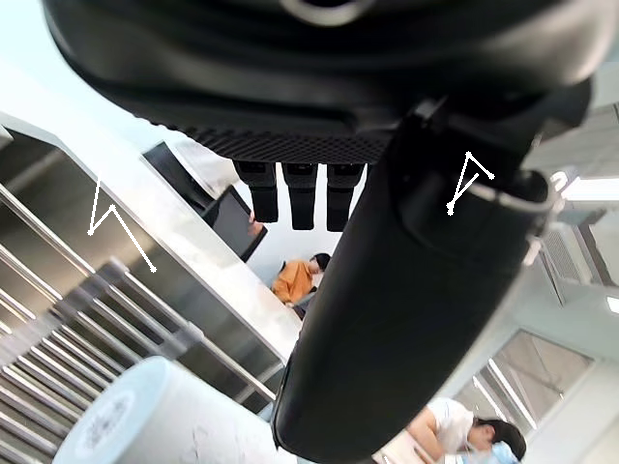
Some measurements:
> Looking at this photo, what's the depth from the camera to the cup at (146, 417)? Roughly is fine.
15 centimeters
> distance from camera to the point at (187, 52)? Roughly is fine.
4 centimeters
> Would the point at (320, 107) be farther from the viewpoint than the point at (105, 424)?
no
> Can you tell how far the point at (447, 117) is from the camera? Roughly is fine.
5 centimeters
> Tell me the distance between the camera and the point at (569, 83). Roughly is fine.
4 centimeters
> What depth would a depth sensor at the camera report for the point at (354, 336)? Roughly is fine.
6 centimeters
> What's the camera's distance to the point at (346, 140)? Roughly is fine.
6 centimeters
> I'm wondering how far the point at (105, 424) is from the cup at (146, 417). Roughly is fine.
4 centimeters
